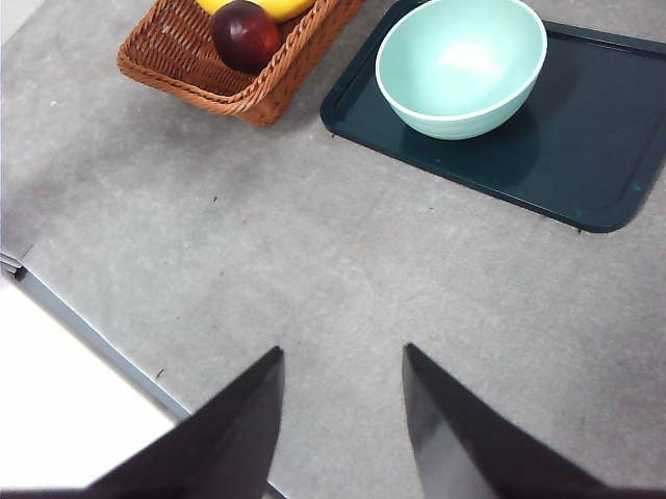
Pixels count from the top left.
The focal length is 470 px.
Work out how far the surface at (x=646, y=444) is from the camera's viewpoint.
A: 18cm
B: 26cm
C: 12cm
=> B
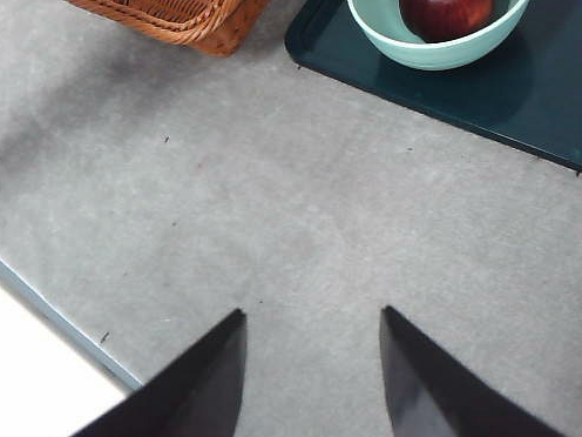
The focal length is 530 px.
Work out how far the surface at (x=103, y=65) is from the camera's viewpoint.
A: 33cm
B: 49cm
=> B
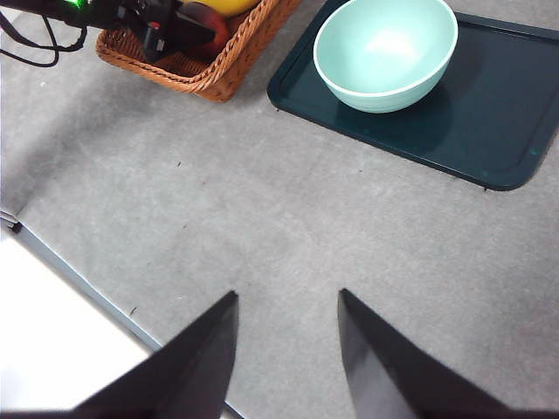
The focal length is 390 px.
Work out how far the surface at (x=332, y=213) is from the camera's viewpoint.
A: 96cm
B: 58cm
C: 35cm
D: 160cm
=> C
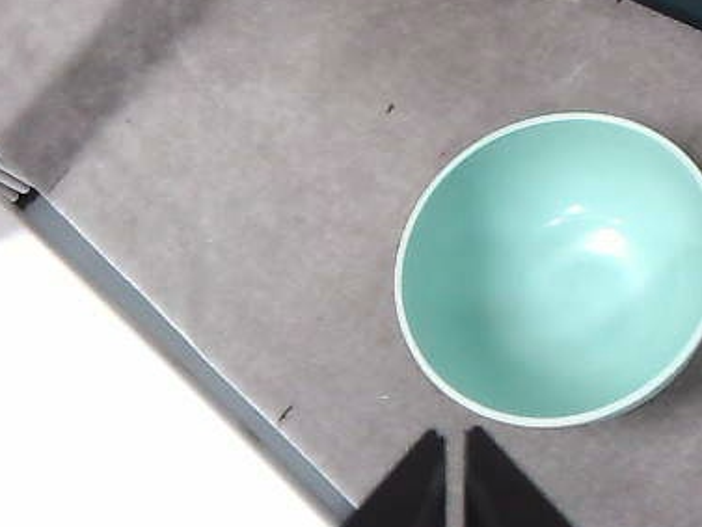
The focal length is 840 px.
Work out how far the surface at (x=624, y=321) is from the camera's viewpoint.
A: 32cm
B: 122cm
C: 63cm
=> A
